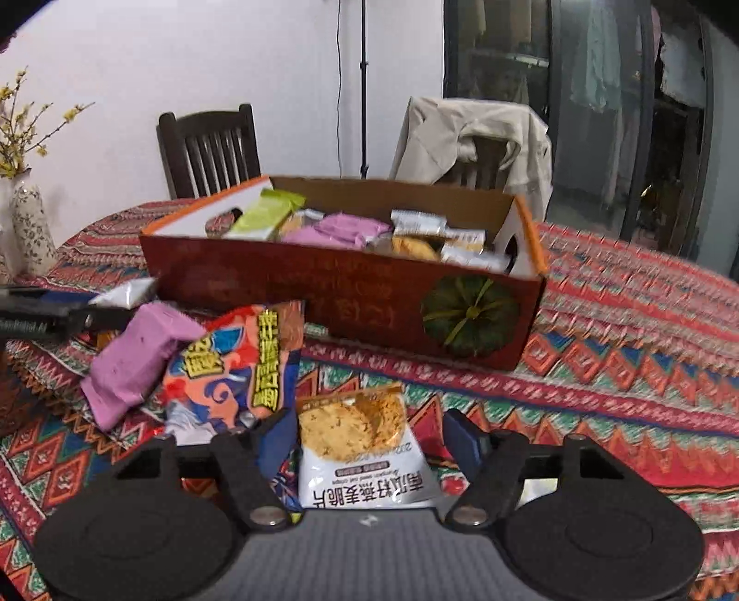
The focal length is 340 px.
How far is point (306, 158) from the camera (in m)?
1.373
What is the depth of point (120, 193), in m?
0.624
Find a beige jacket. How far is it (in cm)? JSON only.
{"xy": [437, 132], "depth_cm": 99.3}
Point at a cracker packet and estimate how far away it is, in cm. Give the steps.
Pixel: (363, 457)
Edge pixels: (301, 459), (417, 442)
Size in pixels = √((417 - 301)² + (459 - 442)²) = 117 px
True size ≈ 5.4 cm
Depth = focal length · true size / size in pixels = 340 · 5.4 / 117 = 15.7 cm
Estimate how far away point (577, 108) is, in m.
1.473
